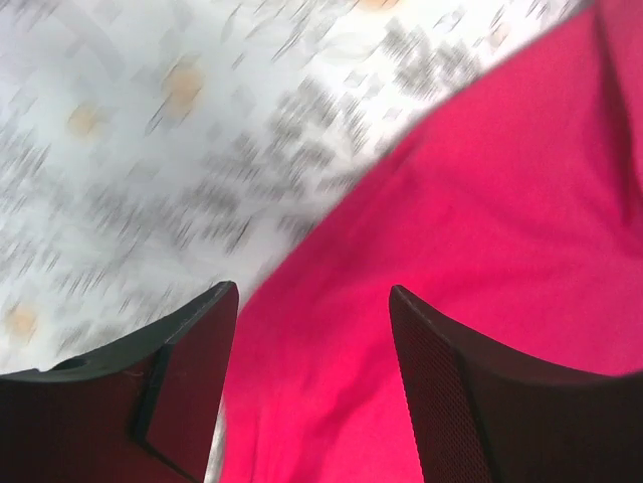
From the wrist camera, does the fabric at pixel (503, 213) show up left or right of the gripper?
Right, as far as I can tell.
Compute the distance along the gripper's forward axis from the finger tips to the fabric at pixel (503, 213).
Approximately 1.7in.
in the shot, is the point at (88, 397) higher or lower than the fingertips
The point at (88, 397) is lower in the shot.
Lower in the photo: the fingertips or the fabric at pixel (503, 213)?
In the photo, the fingertips appear lower than the fabric at pixel (503, 213).
